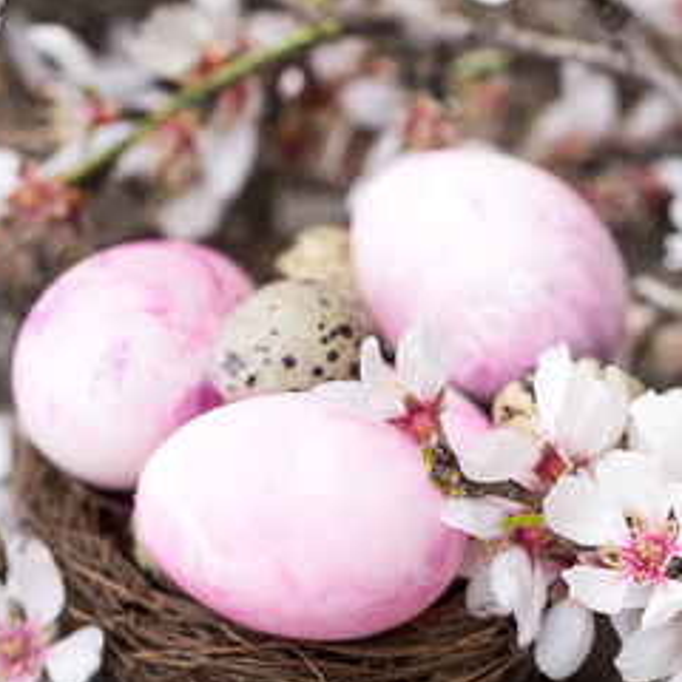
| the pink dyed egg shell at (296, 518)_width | 4.0 centimetres |
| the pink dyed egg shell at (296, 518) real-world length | 5.7 centimetres |
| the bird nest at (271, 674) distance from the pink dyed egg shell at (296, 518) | 3.3 centimetres |
